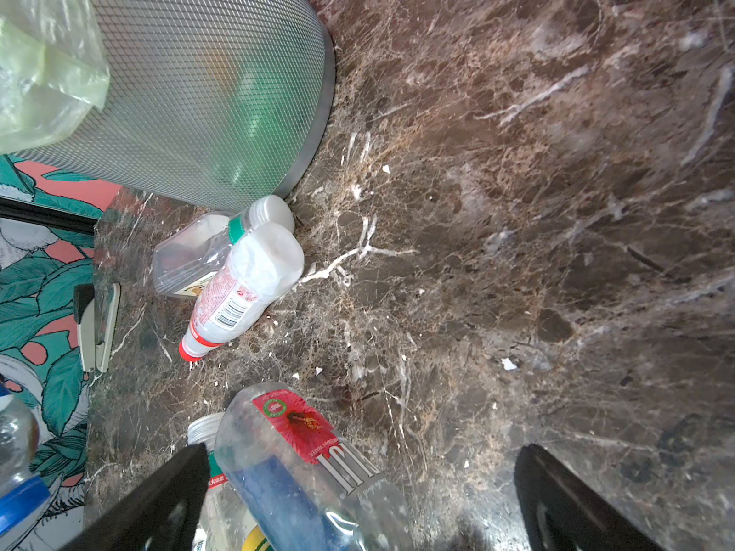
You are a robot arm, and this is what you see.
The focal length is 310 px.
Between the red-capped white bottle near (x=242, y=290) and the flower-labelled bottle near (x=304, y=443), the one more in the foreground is the flower-labelled bottle.
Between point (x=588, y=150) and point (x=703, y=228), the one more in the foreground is point (x=703, y=228).
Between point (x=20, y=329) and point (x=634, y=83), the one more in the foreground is point (x=634, y=83).
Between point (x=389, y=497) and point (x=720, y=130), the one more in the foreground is point (x=720, y=130).
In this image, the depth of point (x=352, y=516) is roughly 16 centimeters.
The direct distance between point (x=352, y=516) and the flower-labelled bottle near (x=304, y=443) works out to 5 centimeters.
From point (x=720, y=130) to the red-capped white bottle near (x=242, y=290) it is 28 centimeters.
